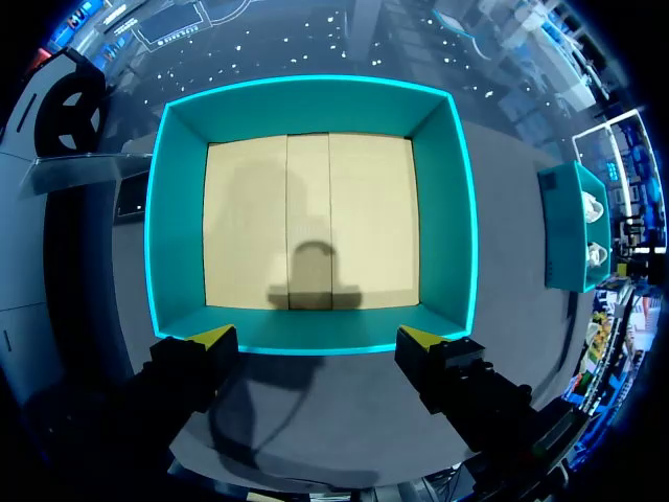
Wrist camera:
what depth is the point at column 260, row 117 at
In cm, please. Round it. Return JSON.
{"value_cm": 26}
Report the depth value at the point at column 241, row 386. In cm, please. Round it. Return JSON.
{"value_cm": 33}
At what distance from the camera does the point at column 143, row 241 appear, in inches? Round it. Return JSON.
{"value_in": 13}
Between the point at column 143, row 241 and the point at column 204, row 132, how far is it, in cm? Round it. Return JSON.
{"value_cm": 24}
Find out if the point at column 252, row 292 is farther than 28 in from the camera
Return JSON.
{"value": false}
